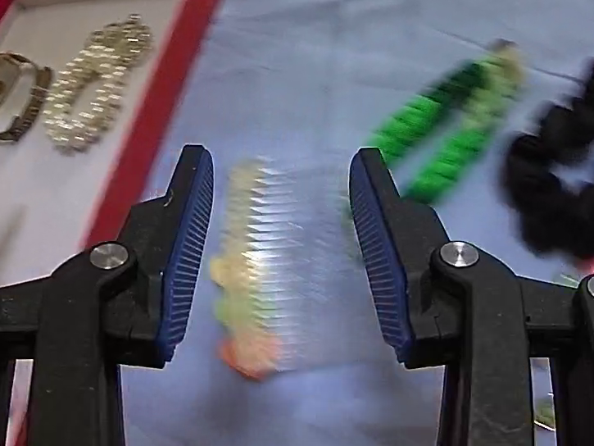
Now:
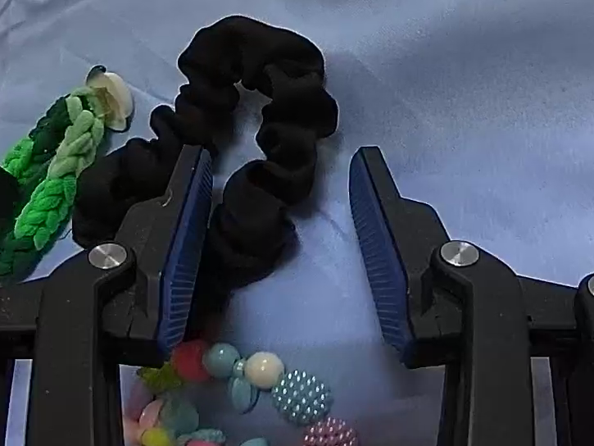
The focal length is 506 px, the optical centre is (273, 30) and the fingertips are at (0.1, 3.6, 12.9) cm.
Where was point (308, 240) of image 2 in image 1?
out of view
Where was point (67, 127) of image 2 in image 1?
[476, 90]
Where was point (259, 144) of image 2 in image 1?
out of view
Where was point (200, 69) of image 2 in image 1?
out of view
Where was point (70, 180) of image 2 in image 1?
[487, 137]
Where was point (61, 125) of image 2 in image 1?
[467, 88]
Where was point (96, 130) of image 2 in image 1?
[503, 95]
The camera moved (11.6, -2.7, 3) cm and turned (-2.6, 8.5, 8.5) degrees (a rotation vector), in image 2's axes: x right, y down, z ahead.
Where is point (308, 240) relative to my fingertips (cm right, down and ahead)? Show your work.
Match in image 1: out of view, so can't triangulate
Depth by eye ≈ 12.0 cm
Right of the camera ≈ 0.9 cm
Down from the camera ≈ 5.3 cm
Offset = (right, down, depth) - fingertips = (0.9, 5.3, 12.0) - (0.1, 3.6, 12.9) = (0.8, 1.7, -0.9) cm
Would closing now pinch that exact spot? maybe
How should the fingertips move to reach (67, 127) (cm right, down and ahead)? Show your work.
Match in image 1: (476, 90)
Lens distortion: too large to triangulate
Depth by eye ≈ 15.3 cm
Right of the camera ≈ -6.7 cm
Down from the camera ≈ 3.2 cm
Offset = (right, down, depth) - fingertips = (-6.7, 3.2, 15.3) - (0.1, 3.6, 12.9) = (-6.8, -0.4, 2.4) cm
Would closing now pinch that exact spot? no
